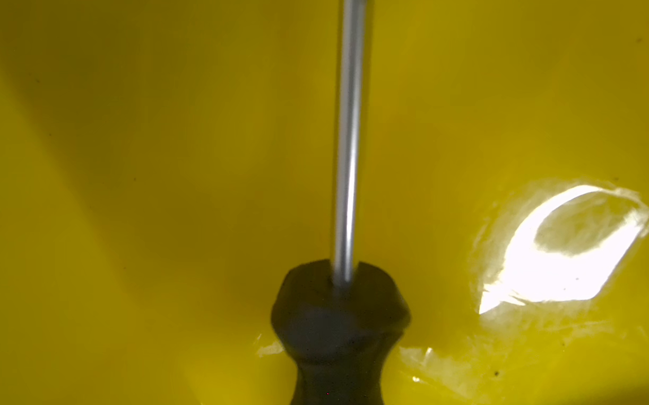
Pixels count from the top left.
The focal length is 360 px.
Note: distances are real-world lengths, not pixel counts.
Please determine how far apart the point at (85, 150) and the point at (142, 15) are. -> 36mm.
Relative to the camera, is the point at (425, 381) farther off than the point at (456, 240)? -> Yes.
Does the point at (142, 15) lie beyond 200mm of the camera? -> No.
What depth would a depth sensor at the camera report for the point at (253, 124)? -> 91mm.
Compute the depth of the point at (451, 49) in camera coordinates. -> 77mm.
